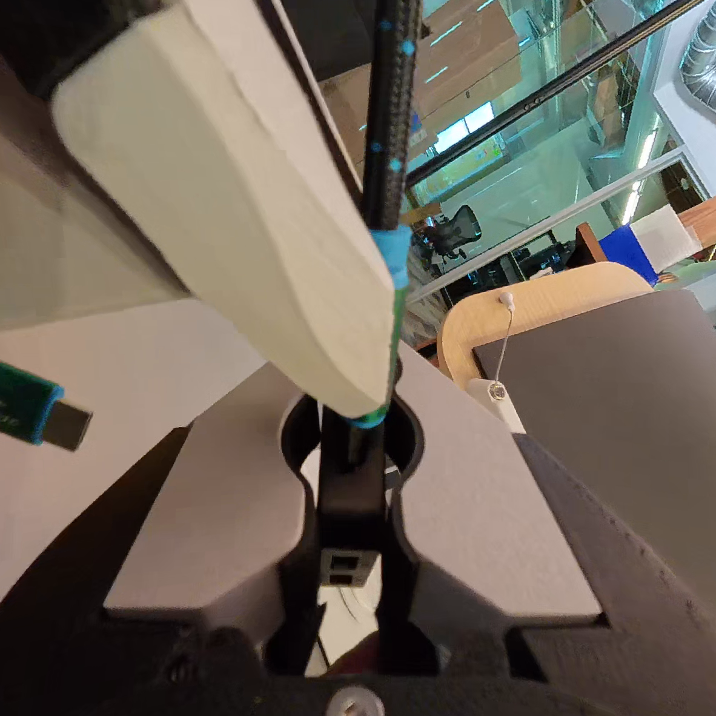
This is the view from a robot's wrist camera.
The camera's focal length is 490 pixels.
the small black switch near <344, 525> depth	9.1 cm
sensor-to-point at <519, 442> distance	9.2 cm
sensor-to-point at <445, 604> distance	6.7 cm
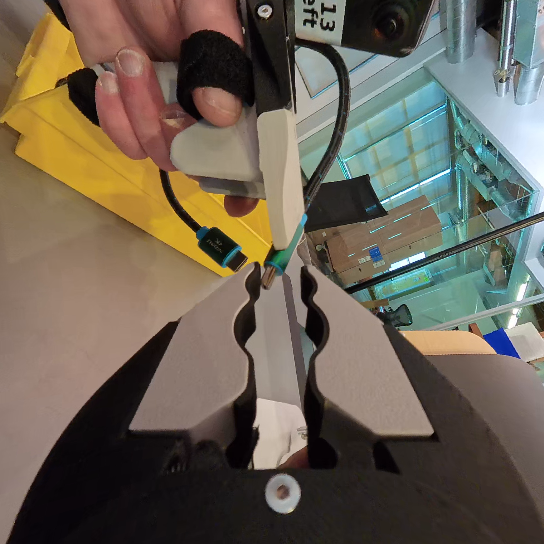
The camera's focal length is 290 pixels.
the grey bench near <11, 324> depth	19.5 cm
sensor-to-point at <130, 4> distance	15.7 cm
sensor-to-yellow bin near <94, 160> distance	25.8 cm
